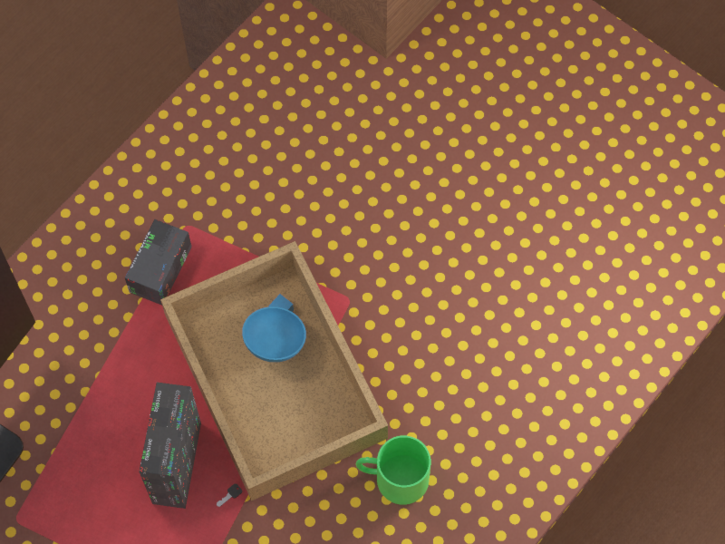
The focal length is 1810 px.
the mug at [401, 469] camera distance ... 10.3 feet
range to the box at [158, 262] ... 10.5 feet
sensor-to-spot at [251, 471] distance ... 10.3 feet
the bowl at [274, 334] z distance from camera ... 10.5 feet
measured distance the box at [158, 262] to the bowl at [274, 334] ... 0.8 feet
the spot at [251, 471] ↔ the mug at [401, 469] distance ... 0.8 feet
